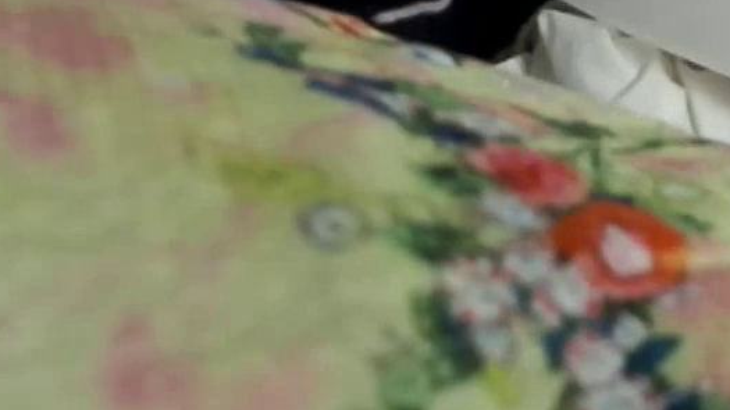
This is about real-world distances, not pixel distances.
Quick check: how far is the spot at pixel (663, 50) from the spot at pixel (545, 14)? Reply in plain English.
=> As the crow flies, the spot at pixel (663, 50) to the spot at pixel (545, 14) is 5.1 cm.
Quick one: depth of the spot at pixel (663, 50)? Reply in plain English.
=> The spot at pixel (663, 50) sits 34.4 cm from the camera.
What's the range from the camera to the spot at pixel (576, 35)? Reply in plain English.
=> The camera's distance to the spot at pixel (576, 35) comes out to 36.4 cm.
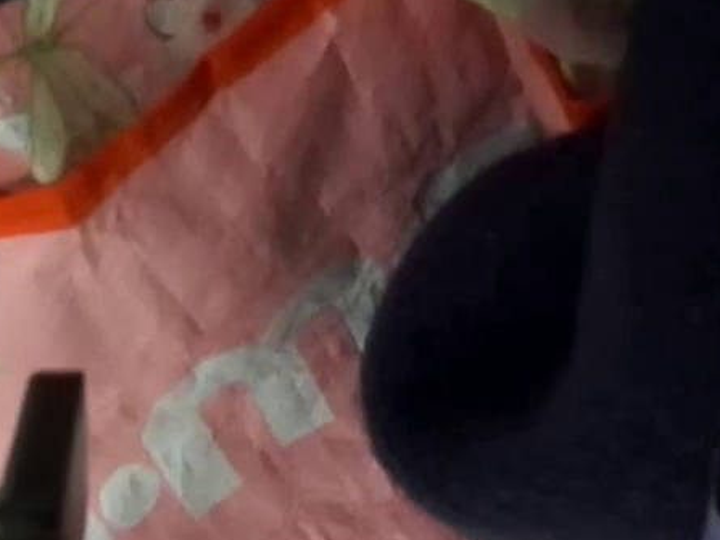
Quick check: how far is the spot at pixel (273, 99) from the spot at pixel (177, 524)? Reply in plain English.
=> As the crow flies, the spot at pixel (273, 99) to the spot at pixel (177, 524) is 11.5 cm.
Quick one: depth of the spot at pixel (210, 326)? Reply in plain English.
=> The spot at pixel (210, 326) sits 25.1 cm from the camera.
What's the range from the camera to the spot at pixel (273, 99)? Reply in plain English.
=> The camera's distance to the spot at pixel (273, 99) comes out to 23.1 cm.
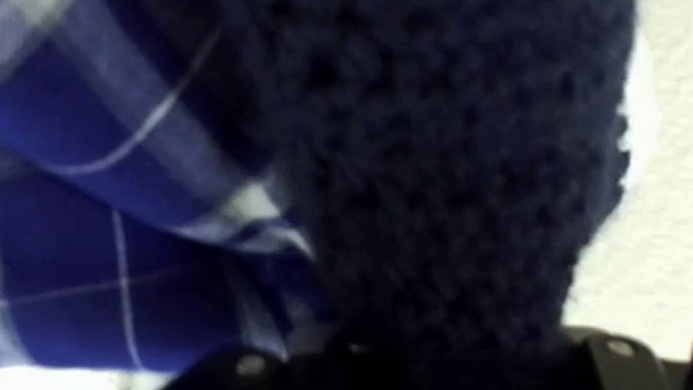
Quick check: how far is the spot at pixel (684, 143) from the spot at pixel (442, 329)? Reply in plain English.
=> As the crow flies, the spot at pixel (684, 143) to the spot at pixel (442, 329) is 36.2 cm.
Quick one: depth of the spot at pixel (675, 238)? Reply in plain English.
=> The spot at pixel (675, 238) sits 44.7 cm from the camera.
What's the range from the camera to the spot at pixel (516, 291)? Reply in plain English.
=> The camera's distance to the spot at pixel (516, 291) comes out to 12.5 cm.
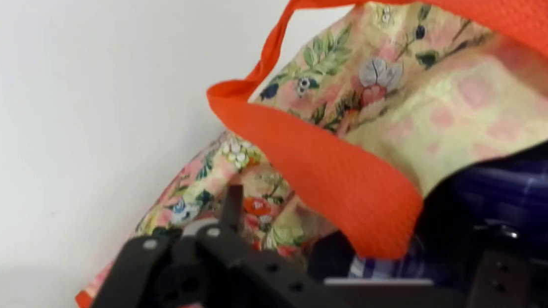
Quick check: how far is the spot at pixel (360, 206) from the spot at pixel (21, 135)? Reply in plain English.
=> As the crow flies, the spot at pixel (360, 206) to the spot at pixel (21, 135) is 29.4 cm.
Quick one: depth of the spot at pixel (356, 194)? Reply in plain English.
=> The spot at pixel (356, 194) sits 12.8 cm from the camera.
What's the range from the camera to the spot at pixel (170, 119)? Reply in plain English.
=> The camera's distance to the spot at pixel (170, 119) comes out to 33.3 cm.
